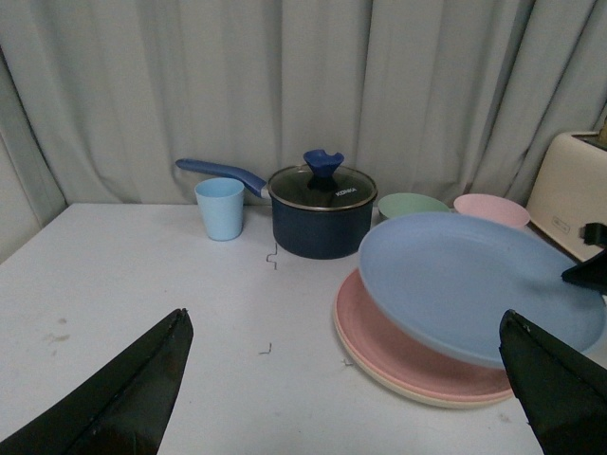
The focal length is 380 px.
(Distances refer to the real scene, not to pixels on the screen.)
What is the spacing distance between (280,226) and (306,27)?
283 millimetres

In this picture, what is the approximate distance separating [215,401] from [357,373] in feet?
0.47

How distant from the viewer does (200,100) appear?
58.4 centimetres

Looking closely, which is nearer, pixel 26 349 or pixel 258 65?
pixel 26 349

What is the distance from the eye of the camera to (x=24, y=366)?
0.40 m

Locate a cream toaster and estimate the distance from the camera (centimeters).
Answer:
(569, 190), 58.7 centimeters

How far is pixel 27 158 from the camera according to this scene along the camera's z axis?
0.60 metres

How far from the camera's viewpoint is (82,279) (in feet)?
1.73

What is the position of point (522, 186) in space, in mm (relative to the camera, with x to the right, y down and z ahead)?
(399, -85, 685)

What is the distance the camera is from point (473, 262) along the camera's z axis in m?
0.43

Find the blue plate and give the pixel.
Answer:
(474, 279)

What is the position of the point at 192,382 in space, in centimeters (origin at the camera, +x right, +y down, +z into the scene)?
(-11.2, 15.1, 38.1)

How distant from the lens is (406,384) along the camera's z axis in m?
0.35

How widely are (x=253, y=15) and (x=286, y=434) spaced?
0.52 meters

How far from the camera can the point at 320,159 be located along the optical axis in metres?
0.56

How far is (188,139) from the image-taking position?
0.63 m

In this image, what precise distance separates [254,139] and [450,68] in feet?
1.07

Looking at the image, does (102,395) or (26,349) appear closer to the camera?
(102,395)

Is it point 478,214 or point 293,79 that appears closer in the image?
point 293,79
